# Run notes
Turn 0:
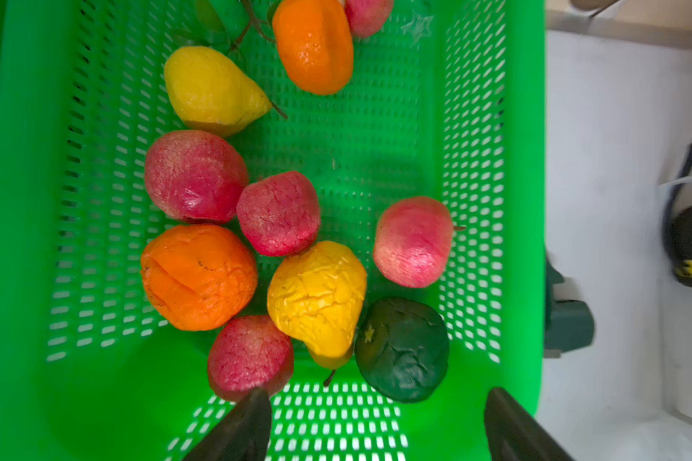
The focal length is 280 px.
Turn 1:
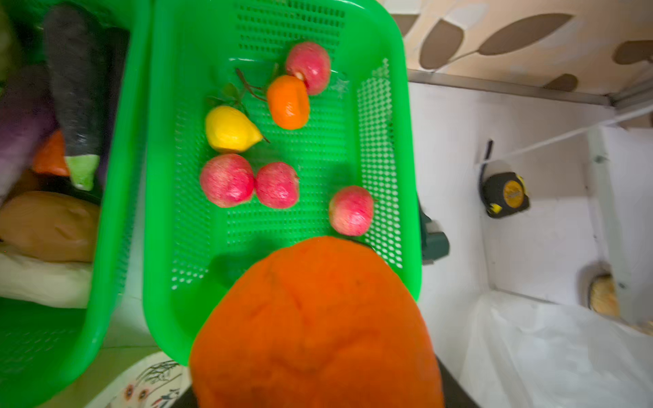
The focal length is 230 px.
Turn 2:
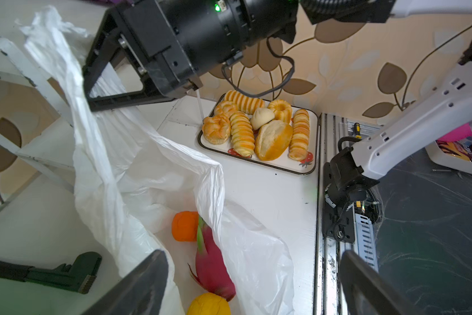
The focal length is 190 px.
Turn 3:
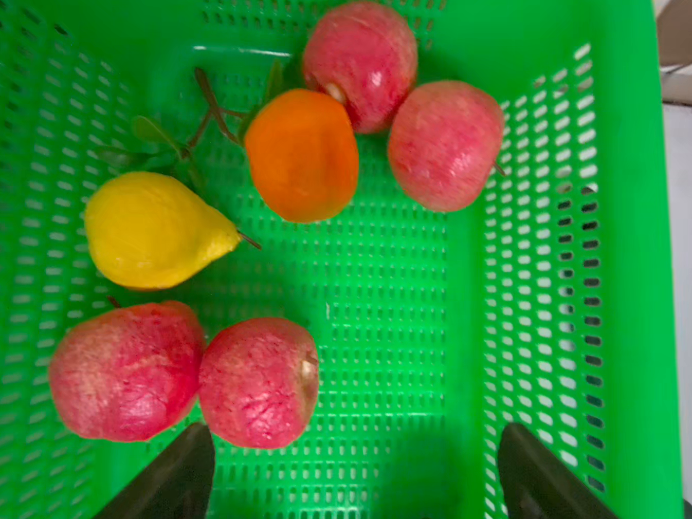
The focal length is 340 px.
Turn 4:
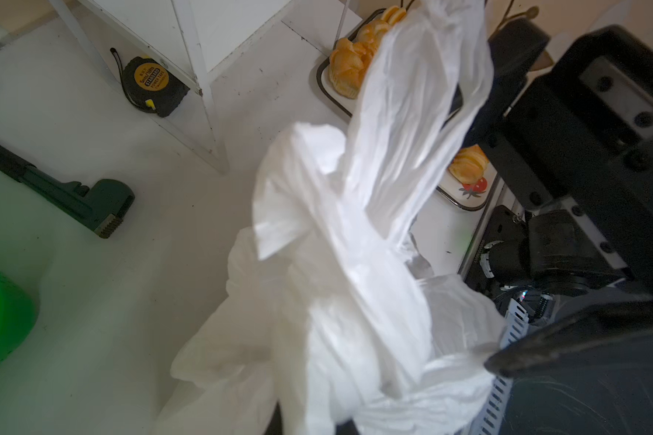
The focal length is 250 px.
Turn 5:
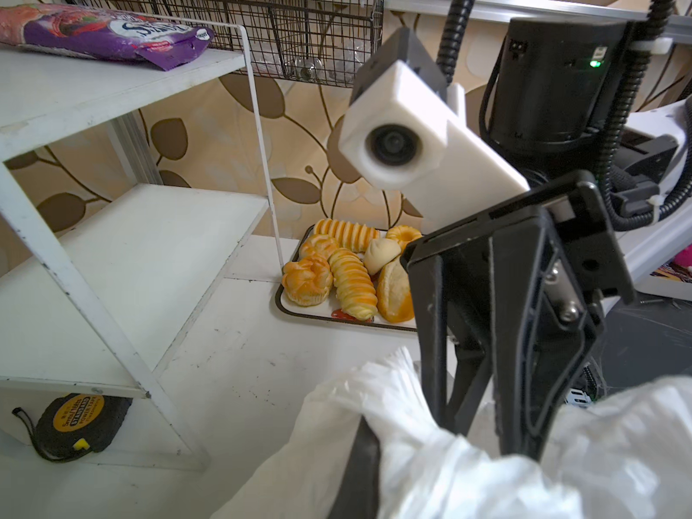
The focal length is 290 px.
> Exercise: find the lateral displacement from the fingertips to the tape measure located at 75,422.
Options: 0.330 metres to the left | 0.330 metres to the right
0.330 metres to the left
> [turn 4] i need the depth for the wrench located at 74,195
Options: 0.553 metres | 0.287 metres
0.287 metres
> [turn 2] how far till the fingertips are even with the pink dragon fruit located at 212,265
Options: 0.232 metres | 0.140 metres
0.140 metres
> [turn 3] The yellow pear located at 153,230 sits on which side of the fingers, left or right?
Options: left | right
left
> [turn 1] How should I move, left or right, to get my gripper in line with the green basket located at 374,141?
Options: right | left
right
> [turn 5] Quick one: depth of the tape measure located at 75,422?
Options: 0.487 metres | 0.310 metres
0.310 metres
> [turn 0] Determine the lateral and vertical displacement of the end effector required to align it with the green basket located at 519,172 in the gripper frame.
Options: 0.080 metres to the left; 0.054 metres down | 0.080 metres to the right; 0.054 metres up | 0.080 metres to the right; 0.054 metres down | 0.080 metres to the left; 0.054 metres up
0.080 metres to the right; 0.054 metres up
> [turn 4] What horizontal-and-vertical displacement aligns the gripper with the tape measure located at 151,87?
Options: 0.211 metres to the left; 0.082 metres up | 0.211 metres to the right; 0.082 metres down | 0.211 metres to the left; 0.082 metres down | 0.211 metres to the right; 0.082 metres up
0.211 metres to the left; 0.082 metres up
